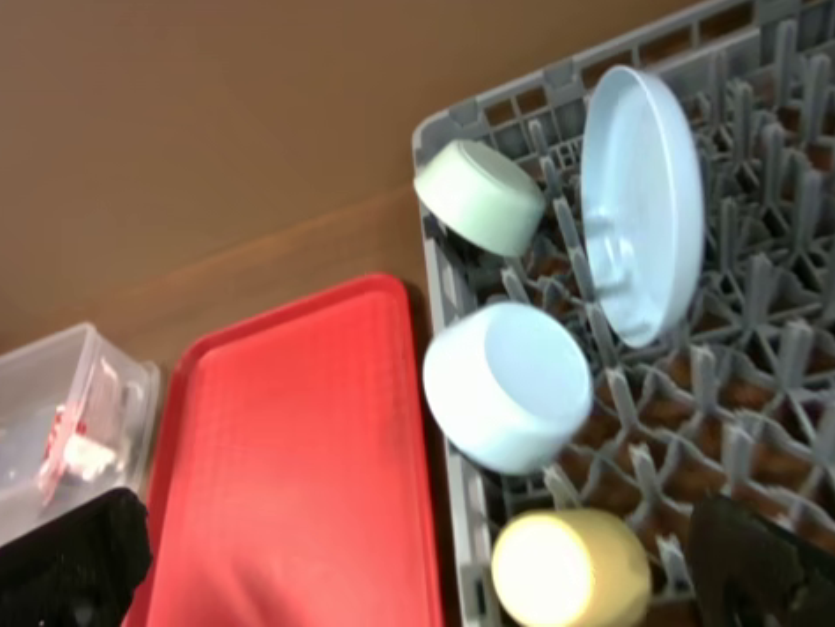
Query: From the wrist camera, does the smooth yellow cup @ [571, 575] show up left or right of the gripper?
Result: right
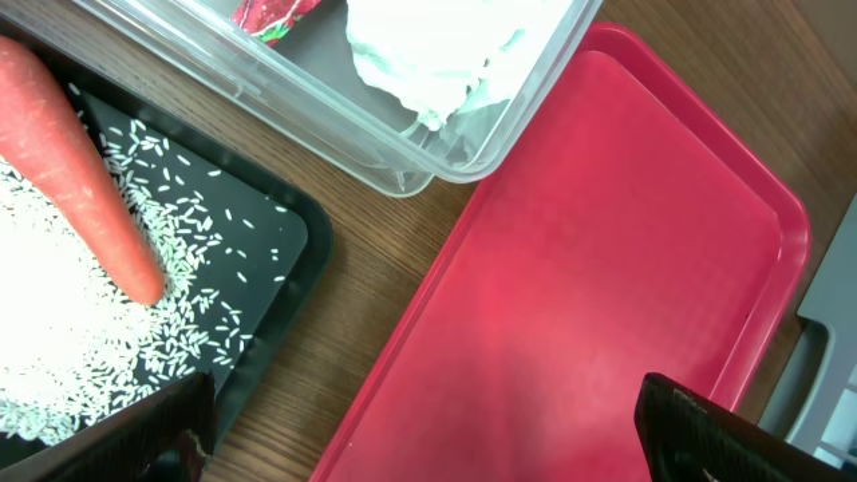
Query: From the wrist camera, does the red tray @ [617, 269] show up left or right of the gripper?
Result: right
